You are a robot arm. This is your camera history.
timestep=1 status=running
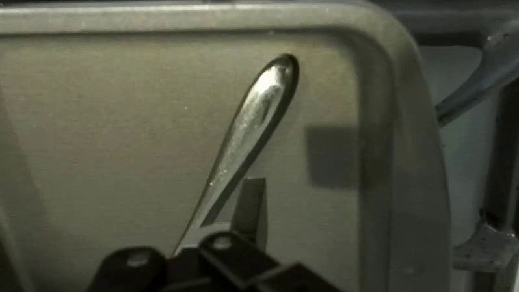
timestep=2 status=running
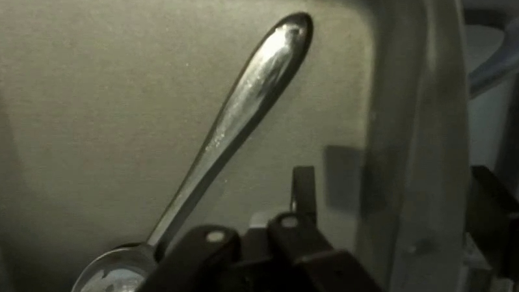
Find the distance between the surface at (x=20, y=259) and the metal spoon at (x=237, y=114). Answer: 14.7 cm.
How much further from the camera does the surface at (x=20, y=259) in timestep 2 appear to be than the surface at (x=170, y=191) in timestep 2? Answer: 3.9 cm.
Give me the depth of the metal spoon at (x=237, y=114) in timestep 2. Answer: 18.3 cm.
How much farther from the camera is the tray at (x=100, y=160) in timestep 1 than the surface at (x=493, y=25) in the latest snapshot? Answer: 4.9 cm.
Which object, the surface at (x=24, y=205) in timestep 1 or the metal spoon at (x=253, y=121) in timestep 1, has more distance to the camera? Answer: The surface at (x=24, y=205) in timestep 1.
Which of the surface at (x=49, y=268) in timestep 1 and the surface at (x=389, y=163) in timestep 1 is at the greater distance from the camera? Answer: The surface at (x=49, y=268) in timestep 1.
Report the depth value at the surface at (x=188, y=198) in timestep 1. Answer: 21.9 cm.
